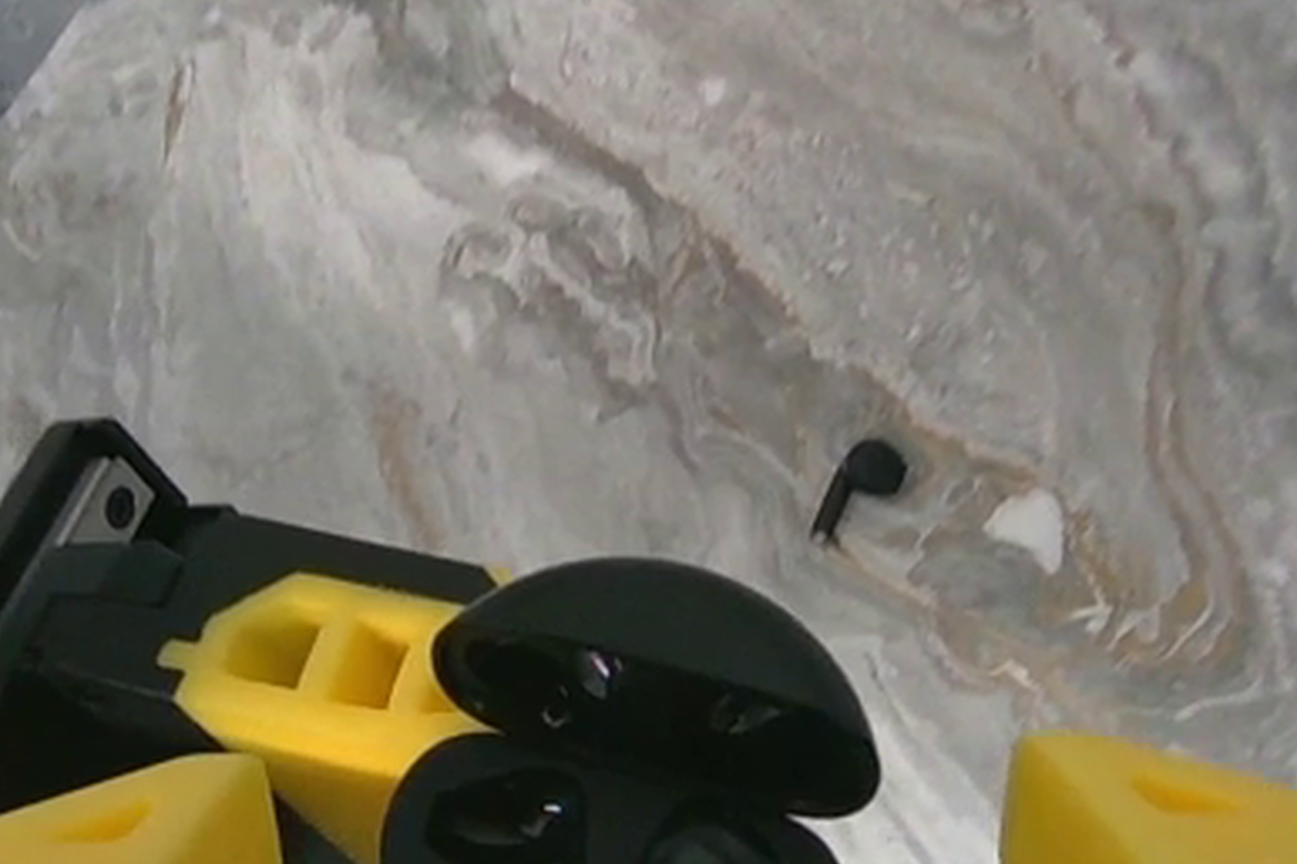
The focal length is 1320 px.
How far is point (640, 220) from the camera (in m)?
0.432
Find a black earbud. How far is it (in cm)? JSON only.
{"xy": [875, 472], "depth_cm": 35.4}
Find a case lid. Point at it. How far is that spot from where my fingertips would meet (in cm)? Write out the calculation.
Where the fingertips would meet: pixel (637, 804), depth ~ 9.3 cm
Case lid: pixel (653, 667), depth ~ 13.0 cm
Ahead = object depth - fingertip depth = 13.0 - 9.3 = 3.7 cm
Right of the fingertips ~ 0.2 cm
Down from the fingertips ~ 0.0 cm
Straight-line distance = sqrt(ahead**2 + right**2 + down**2) = sqrt(3.7**2 + 0.2**2 + 0.0**2) = 3.7 cm
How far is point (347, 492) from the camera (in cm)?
44.5
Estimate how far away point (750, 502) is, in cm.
37.5
